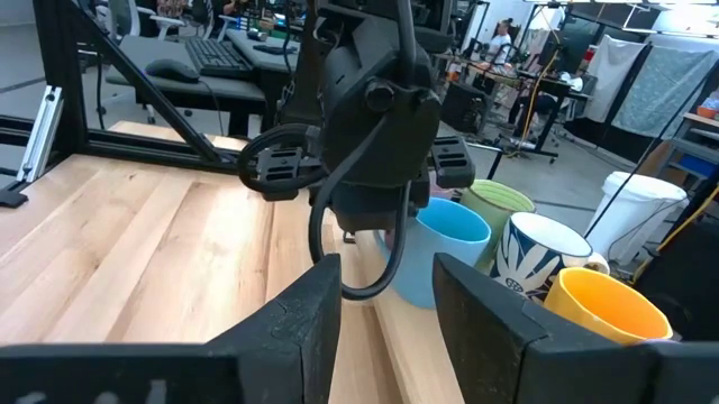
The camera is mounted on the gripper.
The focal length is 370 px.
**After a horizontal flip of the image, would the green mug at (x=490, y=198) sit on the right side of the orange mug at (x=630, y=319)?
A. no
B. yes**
B.

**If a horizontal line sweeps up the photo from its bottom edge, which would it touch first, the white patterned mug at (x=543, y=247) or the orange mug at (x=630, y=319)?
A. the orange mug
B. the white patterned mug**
A.

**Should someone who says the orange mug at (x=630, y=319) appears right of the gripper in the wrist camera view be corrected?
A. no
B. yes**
A.

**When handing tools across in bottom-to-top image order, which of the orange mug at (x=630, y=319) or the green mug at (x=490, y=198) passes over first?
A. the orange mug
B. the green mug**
A.

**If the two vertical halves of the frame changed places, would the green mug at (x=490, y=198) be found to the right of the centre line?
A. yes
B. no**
B.

